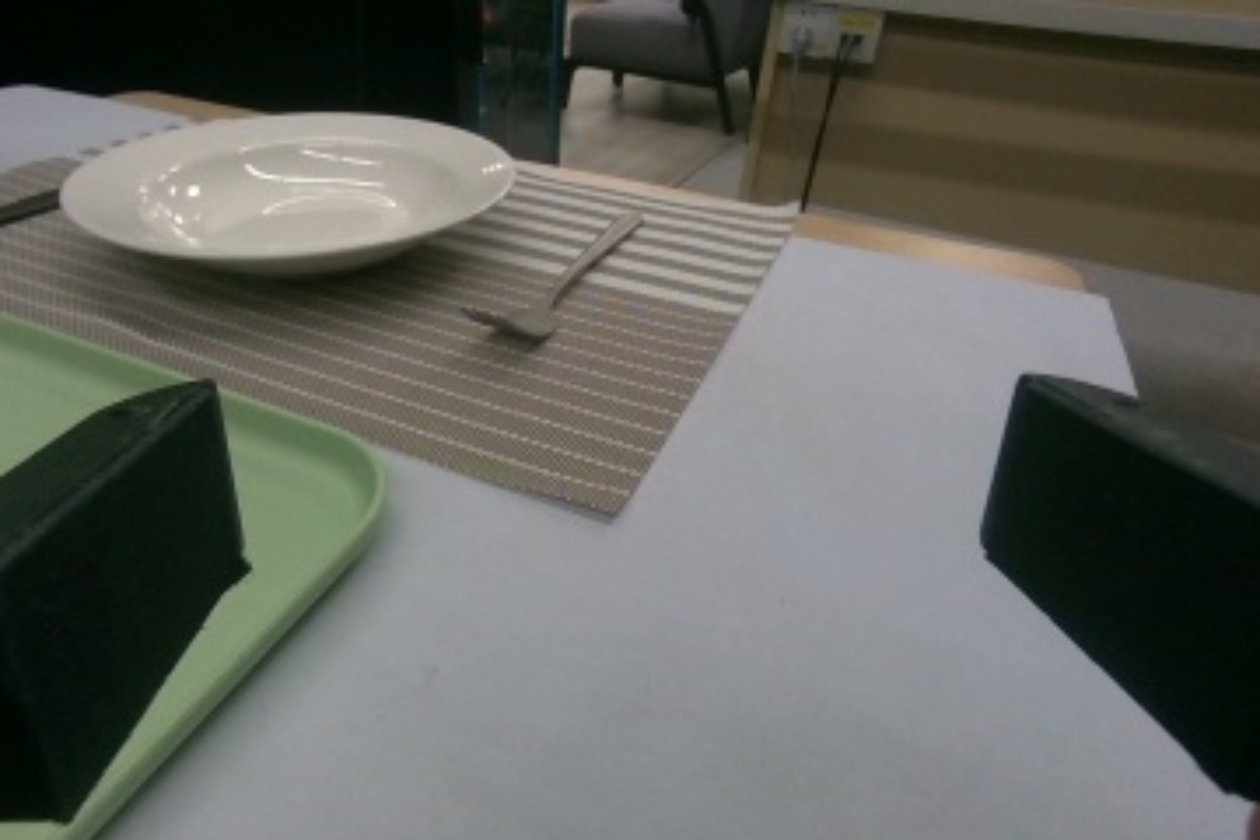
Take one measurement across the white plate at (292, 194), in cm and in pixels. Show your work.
Physical span ~ 19.8 cm
Edges: (61, 194), (502, 194)
Span in the image = 502 - 61 = 441 px
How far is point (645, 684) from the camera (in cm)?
18.5
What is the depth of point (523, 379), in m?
0.294
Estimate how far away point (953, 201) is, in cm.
140.1
